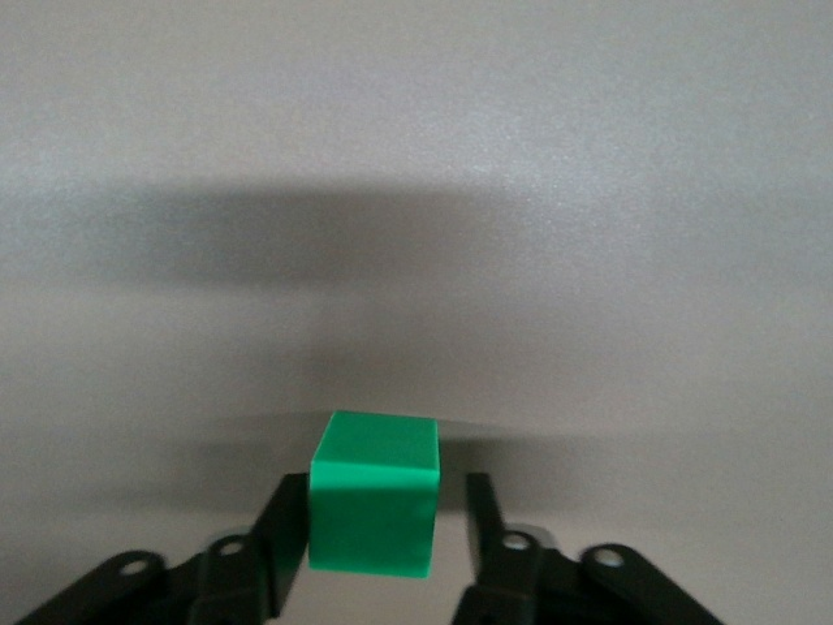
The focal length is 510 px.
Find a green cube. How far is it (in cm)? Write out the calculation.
Pixel: (374, 503)
Edge pixels: (366, 573), (380, 415)
Apparent size = √((380 - 366)² + (573 - 415)²) = 159 px
Actual size ≈ 4.5 cm
Depth = focal length × actual size / apparent size = 510 × 4.5 / 159 = 14.4 cm
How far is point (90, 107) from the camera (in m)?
0.143
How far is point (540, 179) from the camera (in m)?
0.146
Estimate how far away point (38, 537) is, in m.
0.174
